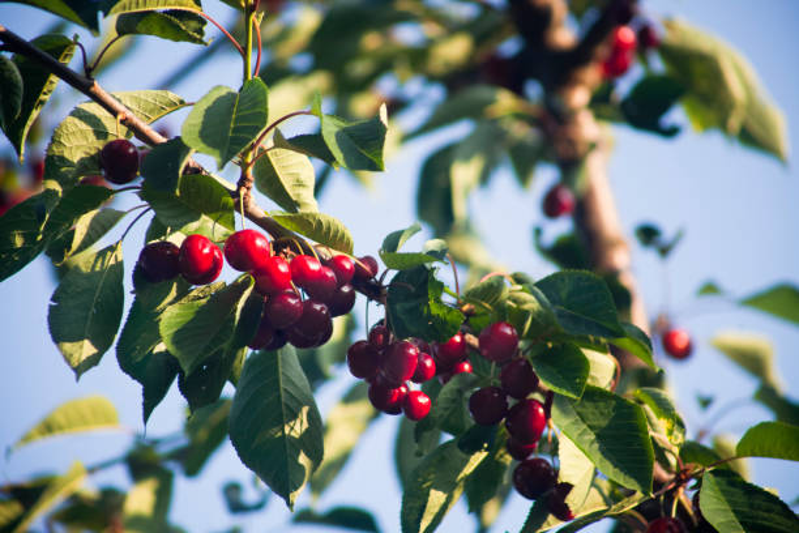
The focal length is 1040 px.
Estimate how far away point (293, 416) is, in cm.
45.5
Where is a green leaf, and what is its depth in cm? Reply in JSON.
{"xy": [277, 422], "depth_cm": 45.0}
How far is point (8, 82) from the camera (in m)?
0.41
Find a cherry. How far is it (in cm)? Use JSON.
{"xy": [200, 260], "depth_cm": 42.0}
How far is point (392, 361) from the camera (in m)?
0.44
